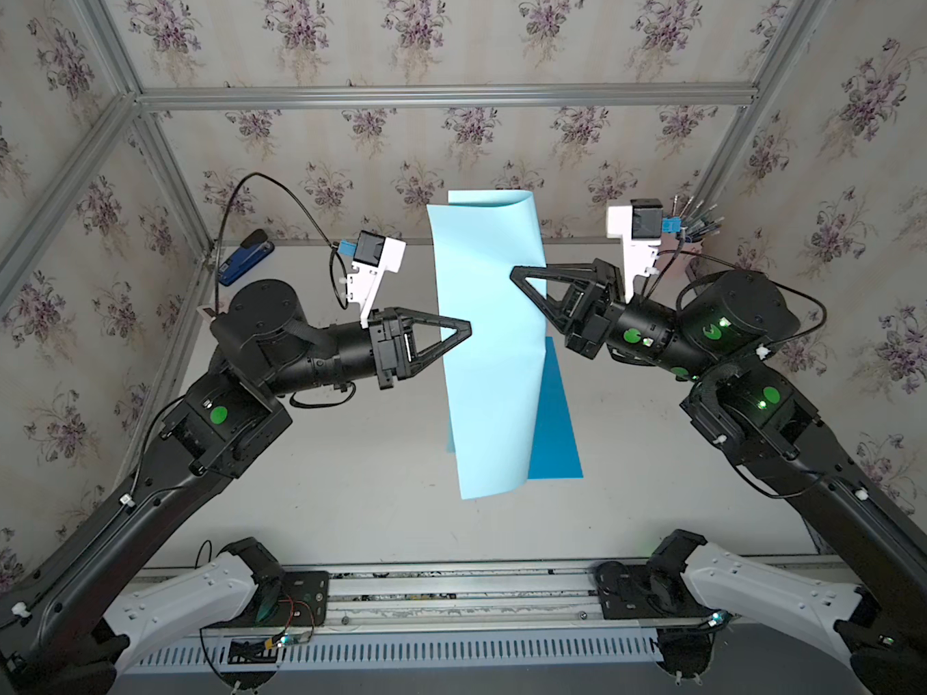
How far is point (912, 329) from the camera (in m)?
0.703
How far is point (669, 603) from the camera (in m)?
0.661
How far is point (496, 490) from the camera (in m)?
0.483
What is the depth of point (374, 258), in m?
0.475
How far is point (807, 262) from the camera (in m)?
0.890
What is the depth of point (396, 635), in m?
0.731
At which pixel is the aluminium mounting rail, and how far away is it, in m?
(561, 598), 0.761 m
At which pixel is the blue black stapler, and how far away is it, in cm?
(256, 247), 116.9 cm
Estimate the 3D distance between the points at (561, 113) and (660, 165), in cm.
27.1
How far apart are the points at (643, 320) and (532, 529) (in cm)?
50.2
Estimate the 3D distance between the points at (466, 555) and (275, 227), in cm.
84.6
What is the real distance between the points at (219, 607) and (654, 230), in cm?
63.0
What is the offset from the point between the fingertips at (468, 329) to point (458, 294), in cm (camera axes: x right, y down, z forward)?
-1.1, -3.6, -0.7
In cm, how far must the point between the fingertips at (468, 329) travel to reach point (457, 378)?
5.1
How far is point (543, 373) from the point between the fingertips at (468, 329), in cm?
9.2
